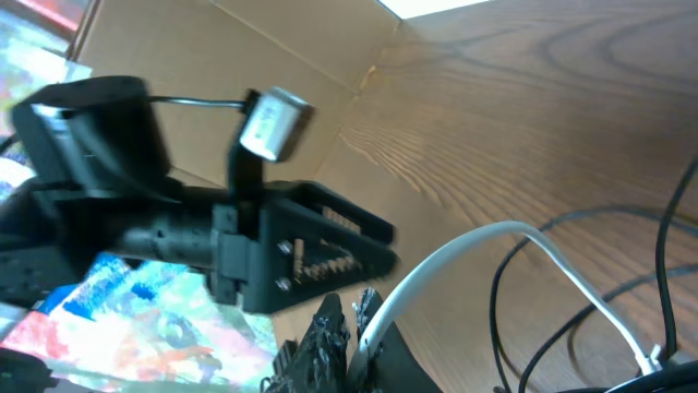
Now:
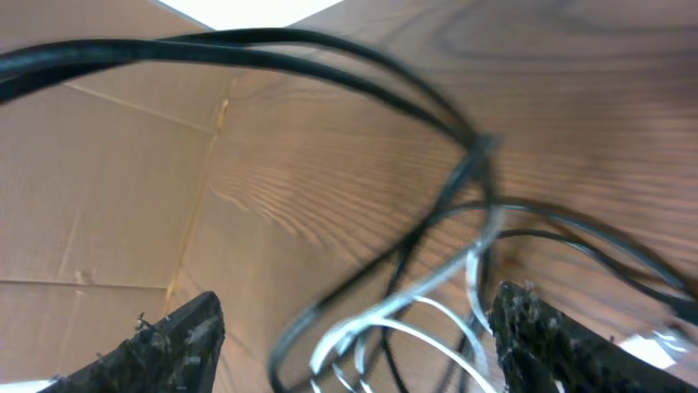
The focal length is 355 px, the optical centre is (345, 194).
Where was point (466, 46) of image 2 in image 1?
[628, 60]
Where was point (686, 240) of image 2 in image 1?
out of view
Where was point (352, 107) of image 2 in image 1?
[499, 95]
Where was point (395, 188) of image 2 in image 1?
[522, 170]
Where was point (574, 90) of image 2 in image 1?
out of view
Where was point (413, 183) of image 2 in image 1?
[541, 170]
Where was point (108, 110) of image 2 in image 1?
[282, 58]
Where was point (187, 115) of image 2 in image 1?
[338, 72]
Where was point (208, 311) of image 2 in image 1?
on the gripper
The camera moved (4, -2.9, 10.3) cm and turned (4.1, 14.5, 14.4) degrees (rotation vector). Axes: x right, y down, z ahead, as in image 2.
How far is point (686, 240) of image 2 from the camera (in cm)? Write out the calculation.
Same point in image 1: out of view, so can't triangulate
Depth: about 18.8 cm
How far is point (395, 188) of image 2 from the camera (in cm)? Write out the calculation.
Same point in image 1: (522, 170)
Lens distortion: small
With the camera's turn undone = (522, 170) rotated by (-4.1, -14.5, -14.4) degrees = (413, 167)
Parallax in y = 167 - 188 = -21 px
Pixels from centre = 167 - 194 = -27 px
Depth = (focal length * move down - pixels from centre * move ahead) / parallax = (355 * (-2.9) - (-27) * 10.3) / (-21) = (-1029.5 - (-278.1)) / (-21) = -751.4 / (-21) = 35.8 cm
